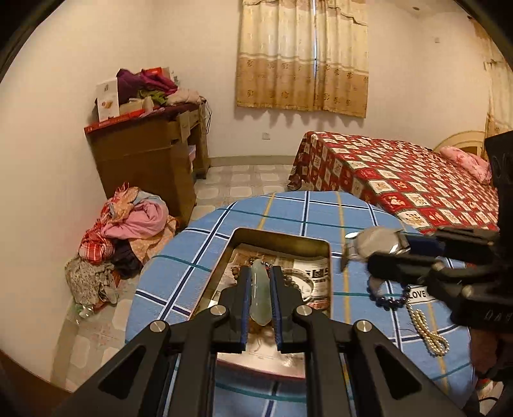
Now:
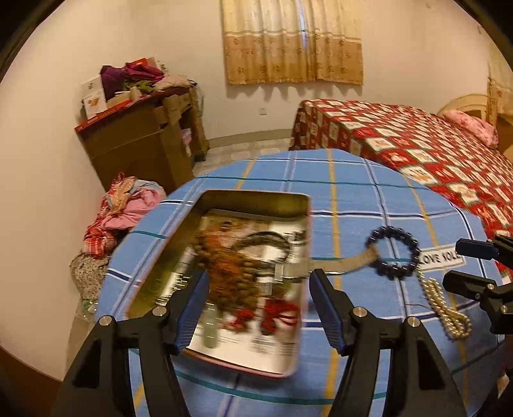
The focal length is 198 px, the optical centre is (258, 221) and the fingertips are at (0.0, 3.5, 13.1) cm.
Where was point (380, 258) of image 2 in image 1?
[379, 293]
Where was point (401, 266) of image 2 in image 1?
[395, 300]
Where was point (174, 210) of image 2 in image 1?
[204, 240]
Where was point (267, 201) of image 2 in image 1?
[291, 242]
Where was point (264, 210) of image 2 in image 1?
[288, 249]
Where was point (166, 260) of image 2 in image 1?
[207, 289]
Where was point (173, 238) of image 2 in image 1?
[216, 272]
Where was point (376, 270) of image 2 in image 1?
[376, 303]
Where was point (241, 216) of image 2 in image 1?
[267, 252]
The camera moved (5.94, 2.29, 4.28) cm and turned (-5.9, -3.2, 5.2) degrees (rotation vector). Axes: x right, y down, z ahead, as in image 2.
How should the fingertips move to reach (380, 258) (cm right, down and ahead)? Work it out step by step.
In image 1: (379, 293)
Lens distortion: too large to triangulate
Estimated depth ≈ 20.3 cm
Right of the camera ≈ 14.8 cm
Down from the camera ≈ 4.5 cm
From the fingertips = (right, down, depth) - fingertips = (14.8, 4.5, 20.3) - (0.0, 3.5, 13.1) = (14.8, 1.0, 7.2) cm
Between the fingers? no
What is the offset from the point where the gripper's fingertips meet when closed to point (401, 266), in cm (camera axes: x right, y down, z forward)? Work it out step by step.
In image 1: (395, 300)
Lens distortion: too large to triangulate
Estimated depth ≈ 18.1 cm
Right of the camera ≈ 16.6 cm
Down from the camera ≈ 5.3 cm
From the fingertips = (right, down, depth) - fingertips = (16.6, 5.3, 18.1) - (0.0, 3.5, 13.1) = (16.6, 1.8, 5.0) cm
Between the fingers? no
